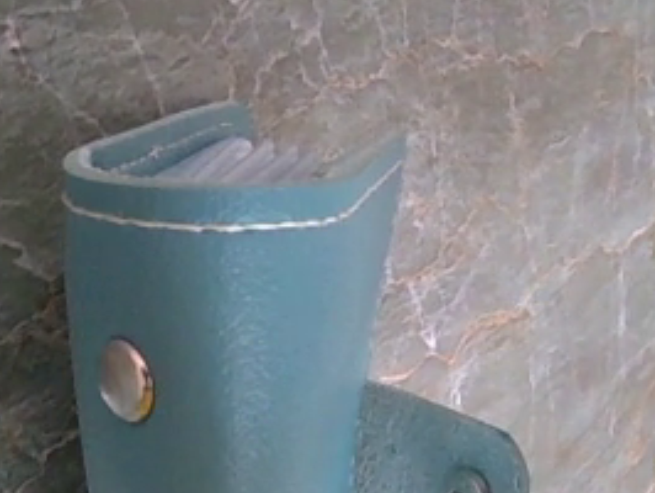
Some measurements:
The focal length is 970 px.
distance camera the spot at pixel [439, 141]
(Unit: centimeters) Leave out the unit.
18.6

I want to know how far the spot at pixel [488, 97] is from the camera. (Unit: centimeters) Leave out the unit.
19.6

Nearer to camera: the spot at pixel [225, 301], or the spot at pixel [23, 329]?
spot at pixel [225, 301]

Give me the range from the camera to the spot at pixel [1, 57]. (Unit: centimeters) Leave out the unit.
11.3

Checking: how far is the spot at pixel [520, 415] from my camera right now, in centimeters? Leave out the unit.
23.4

